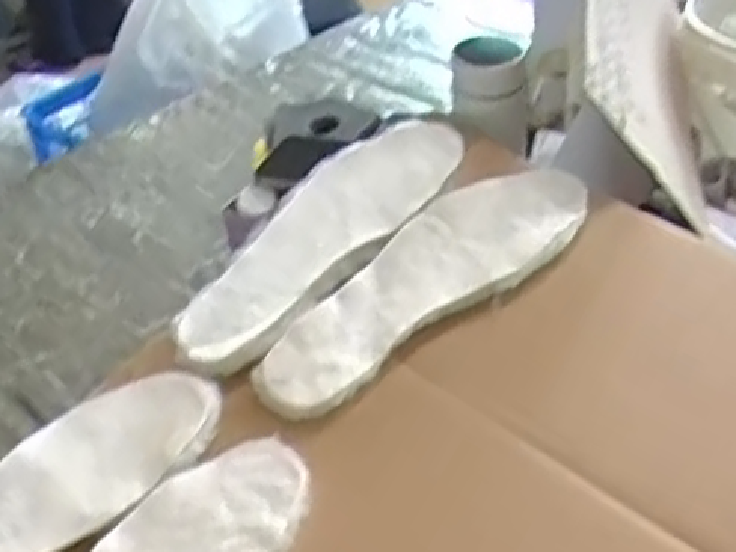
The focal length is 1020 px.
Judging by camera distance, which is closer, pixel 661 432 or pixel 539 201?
pixel 661 432

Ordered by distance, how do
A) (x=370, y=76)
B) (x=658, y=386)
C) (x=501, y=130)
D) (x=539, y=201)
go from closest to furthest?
(x=658, y=386), (x=539, y=201), (x=501, y=130), (x=370, y=76)

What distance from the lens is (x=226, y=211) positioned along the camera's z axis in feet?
3.218

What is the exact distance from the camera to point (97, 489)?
63.9cm

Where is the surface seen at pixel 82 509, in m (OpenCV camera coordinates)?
(-0.177, 0.144, 0.627)

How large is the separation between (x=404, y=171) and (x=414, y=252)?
0.084m

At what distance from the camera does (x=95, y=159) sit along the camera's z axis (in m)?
1.164

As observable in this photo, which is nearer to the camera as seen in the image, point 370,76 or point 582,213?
point 582,213

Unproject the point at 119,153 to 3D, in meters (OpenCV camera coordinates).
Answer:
(-0.286, -0.142, 1.168)

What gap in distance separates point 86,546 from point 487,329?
0.297 metres

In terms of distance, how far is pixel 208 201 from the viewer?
1109mm

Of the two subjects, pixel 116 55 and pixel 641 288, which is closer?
pixel 641 288

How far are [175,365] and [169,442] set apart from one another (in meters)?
0.066

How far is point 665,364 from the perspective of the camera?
671mm

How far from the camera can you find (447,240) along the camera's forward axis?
0.750m

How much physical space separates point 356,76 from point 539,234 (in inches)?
24.56

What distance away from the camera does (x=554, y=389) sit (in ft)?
2.170

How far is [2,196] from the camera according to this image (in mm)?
1101

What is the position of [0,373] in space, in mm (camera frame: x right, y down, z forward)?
(-325, 86, 895)

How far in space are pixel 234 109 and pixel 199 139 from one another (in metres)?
0.102

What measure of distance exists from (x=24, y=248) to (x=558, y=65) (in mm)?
573

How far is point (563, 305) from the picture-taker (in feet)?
2.296

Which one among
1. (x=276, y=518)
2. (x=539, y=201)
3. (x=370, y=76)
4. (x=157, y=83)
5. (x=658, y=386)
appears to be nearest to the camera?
(x=276, y=518)
